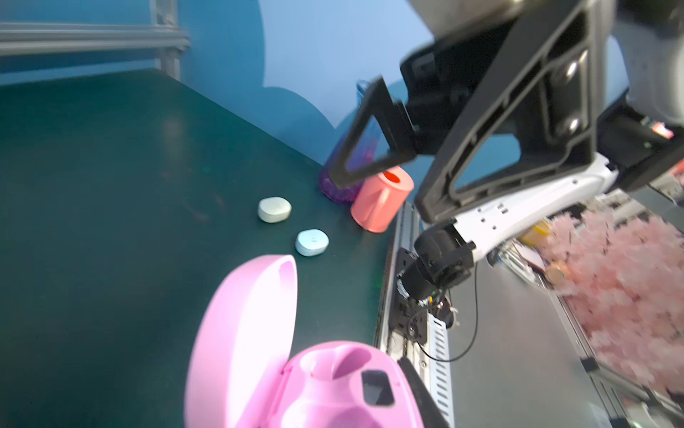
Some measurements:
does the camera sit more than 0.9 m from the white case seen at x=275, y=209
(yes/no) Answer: No
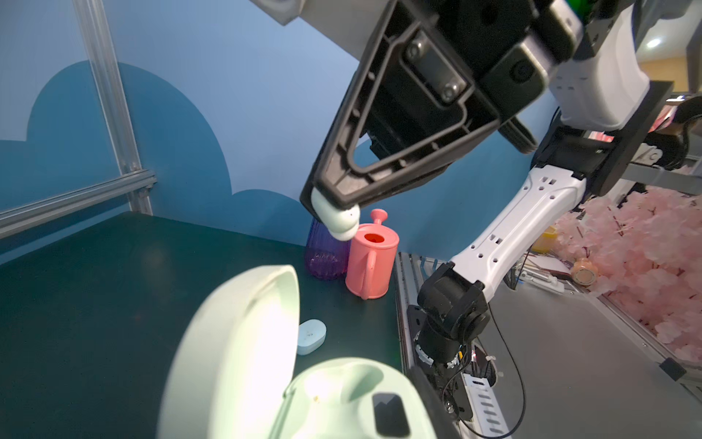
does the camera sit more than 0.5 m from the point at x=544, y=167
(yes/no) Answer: No
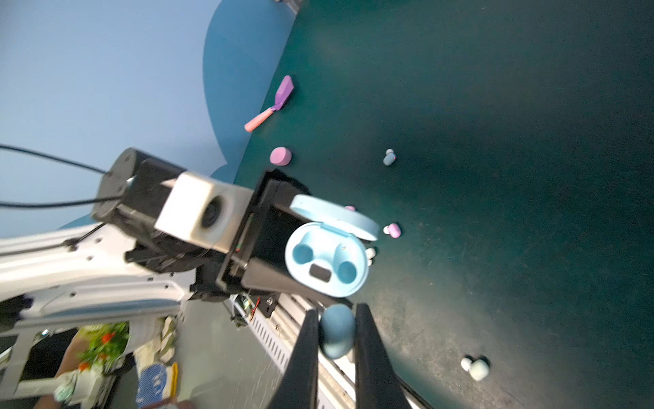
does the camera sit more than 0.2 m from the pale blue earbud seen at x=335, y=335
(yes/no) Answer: No
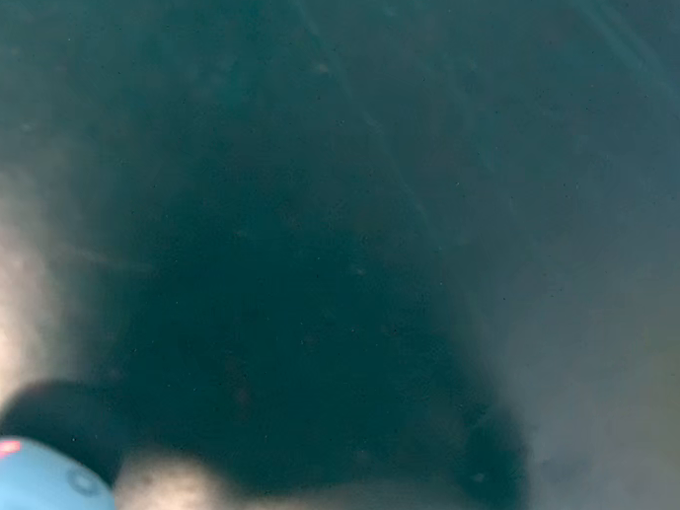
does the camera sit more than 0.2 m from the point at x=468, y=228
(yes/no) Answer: No
